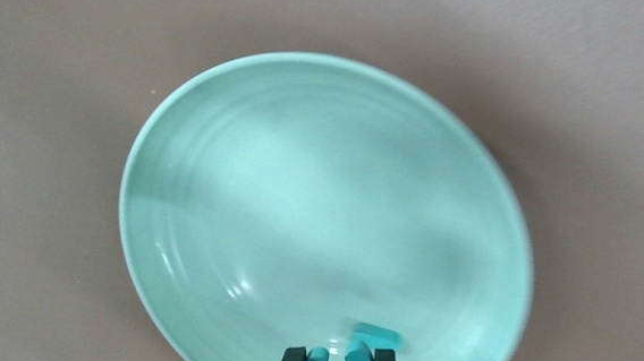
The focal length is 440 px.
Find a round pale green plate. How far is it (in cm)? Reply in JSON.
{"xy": [306, 197], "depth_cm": 21.5}
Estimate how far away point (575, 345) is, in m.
0.217
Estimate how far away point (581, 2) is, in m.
0.163
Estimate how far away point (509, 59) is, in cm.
17.6
